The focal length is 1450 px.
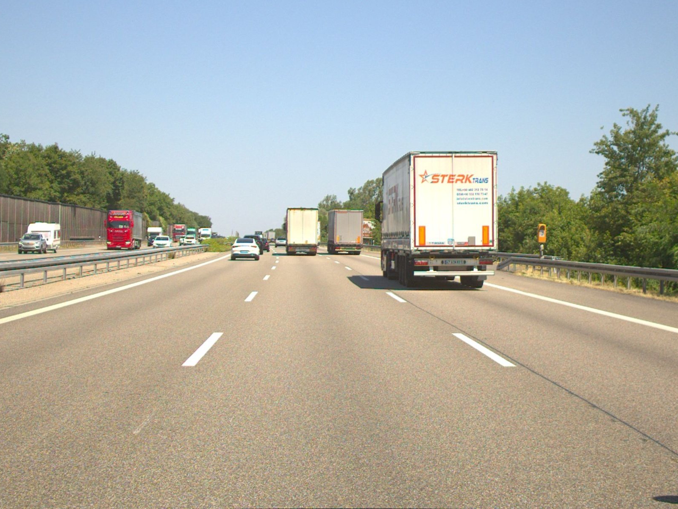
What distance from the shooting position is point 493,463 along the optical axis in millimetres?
9754

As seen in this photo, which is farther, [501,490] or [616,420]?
[616,420]

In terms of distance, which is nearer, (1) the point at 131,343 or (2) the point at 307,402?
(2) the point at 307,402

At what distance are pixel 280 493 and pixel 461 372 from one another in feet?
26.2

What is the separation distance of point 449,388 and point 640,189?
160 ft

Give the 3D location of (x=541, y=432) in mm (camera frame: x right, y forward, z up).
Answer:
(1591, 11405, -1384)

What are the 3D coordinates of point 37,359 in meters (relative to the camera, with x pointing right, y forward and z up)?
(-3.64, 17.50, -1.26)

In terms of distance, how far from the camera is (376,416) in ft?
40.2

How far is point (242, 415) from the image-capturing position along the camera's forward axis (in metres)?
12.3

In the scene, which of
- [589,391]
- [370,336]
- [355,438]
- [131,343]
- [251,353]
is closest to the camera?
[355,438]

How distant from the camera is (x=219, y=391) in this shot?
14.0m

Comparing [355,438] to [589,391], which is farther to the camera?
[589,391]

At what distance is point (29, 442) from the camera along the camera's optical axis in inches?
420

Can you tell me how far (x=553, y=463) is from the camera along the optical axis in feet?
32.0

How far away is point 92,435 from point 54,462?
131cm

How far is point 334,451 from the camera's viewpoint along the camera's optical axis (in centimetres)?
1028

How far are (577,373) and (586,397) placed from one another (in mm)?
2504

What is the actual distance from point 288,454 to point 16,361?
7.80 m

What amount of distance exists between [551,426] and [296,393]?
3.08 m

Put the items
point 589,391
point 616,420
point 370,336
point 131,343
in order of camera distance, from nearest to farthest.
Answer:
point 616,420 < point 589,391 < point 131,343 < point 370,336

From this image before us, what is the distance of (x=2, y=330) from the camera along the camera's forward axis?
74.5ft

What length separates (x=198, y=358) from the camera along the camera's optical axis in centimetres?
1759

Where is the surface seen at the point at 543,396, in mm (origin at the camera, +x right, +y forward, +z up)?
(1945, 13845, -1341)
